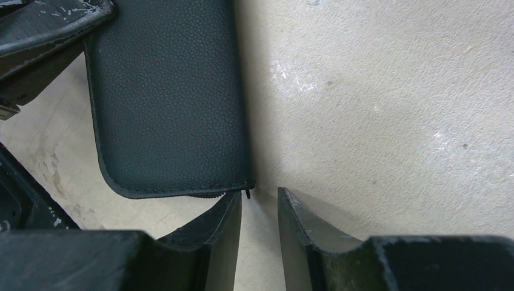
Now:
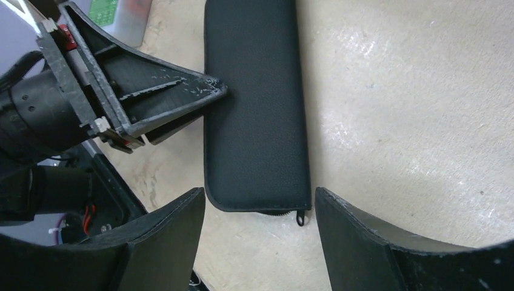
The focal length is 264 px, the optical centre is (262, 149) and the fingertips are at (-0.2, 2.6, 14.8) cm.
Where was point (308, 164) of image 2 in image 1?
[247, 121]
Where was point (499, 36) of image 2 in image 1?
out of view
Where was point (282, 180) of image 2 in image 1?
[210, 150]
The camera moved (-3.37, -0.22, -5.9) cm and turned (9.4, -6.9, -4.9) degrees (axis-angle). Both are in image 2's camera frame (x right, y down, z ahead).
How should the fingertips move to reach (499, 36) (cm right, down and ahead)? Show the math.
In image 1: out of view, so can't triangulate
Depth by eye ≈ 16.8 cm
Right of the camera ≈ 15.3 cm
Down from the camera ≈ -7.3 cm
Offset = (right, down, depth) - fingertips = (15.3, -7.3, 16.8) - (-0.2, 2.6, 14.8) = (15.5, -9.9, 2.0) cm
Between the fingers? no
